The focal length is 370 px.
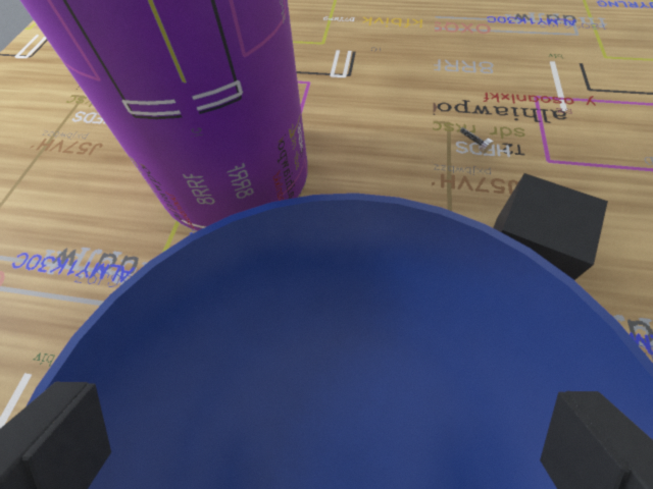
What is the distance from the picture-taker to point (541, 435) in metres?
0.113

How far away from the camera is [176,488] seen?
11.5cm

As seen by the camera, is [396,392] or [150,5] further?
[396,392]

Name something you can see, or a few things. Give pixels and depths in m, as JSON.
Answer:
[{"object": "can", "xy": [191, 95], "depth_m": 0.105}, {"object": "block", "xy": [554, 223], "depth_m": 0.131}, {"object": "bowl", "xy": [345, 354], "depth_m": 0.136}, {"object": "bolt", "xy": [476, 140], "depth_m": 0.189}]

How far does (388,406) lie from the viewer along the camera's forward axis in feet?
0.414

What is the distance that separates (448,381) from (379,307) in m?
0.035

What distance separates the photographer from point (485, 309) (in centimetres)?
12.8

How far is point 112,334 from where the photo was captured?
0.380ft

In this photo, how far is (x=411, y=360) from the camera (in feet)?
0.439

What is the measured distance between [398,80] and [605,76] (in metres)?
0.121

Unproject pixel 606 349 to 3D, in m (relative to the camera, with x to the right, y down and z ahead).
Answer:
(0.080, 0.030, 0.105)

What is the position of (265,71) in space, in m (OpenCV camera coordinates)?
(-0.019, -0.054, 0.115)

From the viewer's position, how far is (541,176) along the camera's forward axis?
0.180m

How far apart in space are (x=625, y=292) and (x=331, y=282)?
11.8 centimetres

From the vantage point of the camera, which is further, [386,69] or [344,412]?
[386,69]

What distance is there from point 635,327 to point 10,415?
234mm

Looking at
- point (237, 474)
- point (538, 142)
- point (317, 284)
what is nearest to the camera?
point (237, 474)

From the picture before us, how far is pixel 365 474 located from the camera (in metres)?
0.116
